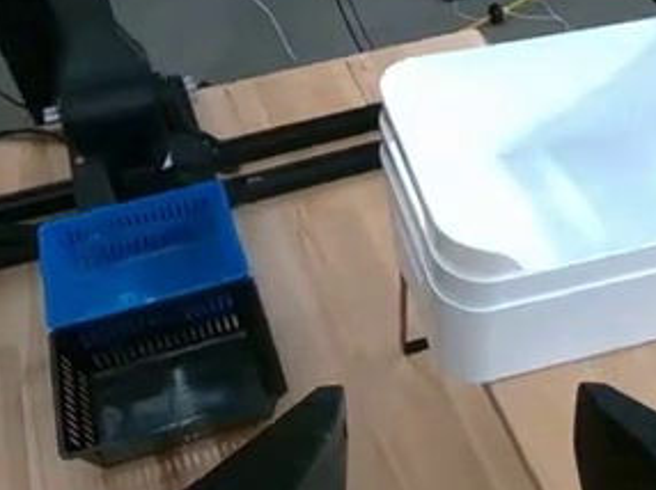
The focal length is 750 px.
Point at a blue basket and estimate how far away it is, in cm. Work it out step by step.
Position in the image: (138, 253)
Edge pixels: (42, 279), (234, 227)
Size in pixels = √((234 - 42)² + (279 - 227)²) = 199 px
Physical size ≈ 15.6 cm
Distance from the camera = focal length · physical size / size in pixels = 750 · 15.6 / 199 = 58.8 cm
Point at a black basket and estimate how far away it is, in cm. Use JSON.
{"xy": [168, 369], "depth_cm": 59.8}
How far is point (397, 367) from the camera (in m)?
0.607
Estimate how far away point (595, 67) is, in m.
0.452
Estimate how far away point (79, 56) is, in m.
0.552
